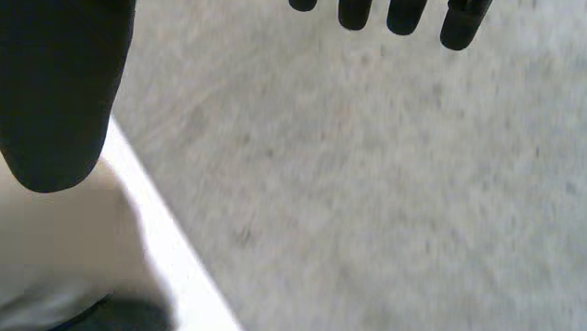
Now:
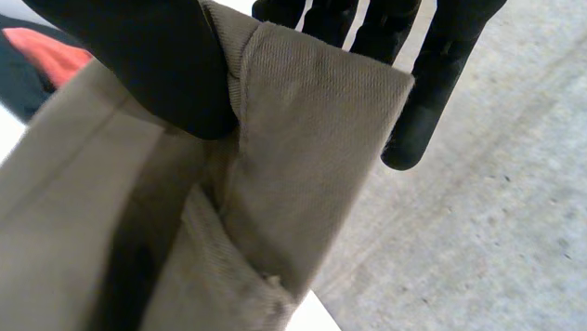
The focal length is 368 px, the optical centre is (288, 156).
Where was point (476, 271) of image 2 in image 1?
[337, 119]
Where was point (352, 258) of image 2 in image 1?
[187, 98]
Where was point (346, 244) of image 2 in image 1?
[183, 81]
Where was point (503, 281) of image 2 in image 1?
[365, 130]
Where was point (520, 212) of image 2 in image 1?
[399, 51]
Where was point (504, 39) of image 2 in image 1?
out of view
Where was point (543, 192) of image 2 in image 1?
[428, 31]
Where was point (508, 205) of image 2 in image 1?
[387, 43]
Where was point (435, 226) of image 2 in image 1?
[298, 63]
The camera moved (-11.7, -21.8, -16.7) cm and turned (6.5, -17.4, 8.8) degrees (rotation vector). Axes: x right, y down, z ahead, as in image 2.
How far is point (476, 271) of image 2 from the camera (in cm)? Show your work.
Match in image 1: (337, 119)
Lens distortion: small
Corrected for the turn = (337, 119) rotated by (-6.5, 17.4, -8.8) degrees = (455, 143)
Shift in y = 143 - 271 = -128 px
Pixels from centre = 143 - 156 = -13 px
Depth = (focal length × move down - pixels from centre × move ahead) / shift = (368 × (-21.8) - (-13) × (-16.7)) / (-128) = (-8022.4 - 217.1) / (-128) = -8239.5 / (-128) = 64.4 cm
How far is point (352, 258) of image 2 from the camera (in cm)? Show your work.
Match in image 1: (187, 98)
Lens distortion: small
Corrected for the turn = (187, 98) rotated by (-6.5, 17.4, -8.8) degrees = (297, 149)
Shift in y = 149 - 258 = -109 px
Pixels from centre = 149 - 156 = -7 px
Depth = (focal length × move down - pixels from centre × move ahead) / shift = (368 × (-21.8) - (-7) × (-16.7)) / (-109) = (-8022.4 - 116.9) / (-109) = -8139.3 / (-109) = 74.7 cm
